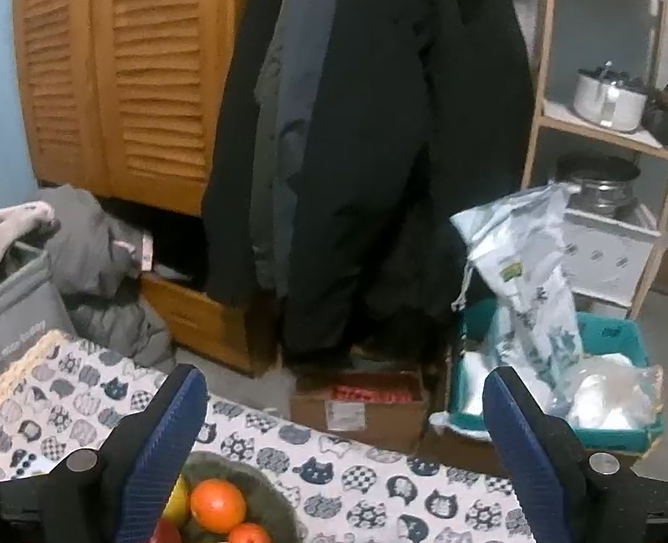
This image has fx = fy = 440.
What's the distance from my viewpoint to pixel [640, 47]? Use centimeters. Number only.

74.9

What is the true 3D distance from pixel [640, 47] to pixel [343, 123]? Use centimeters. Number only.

78.6

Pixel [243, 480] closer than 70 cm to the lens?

Yes

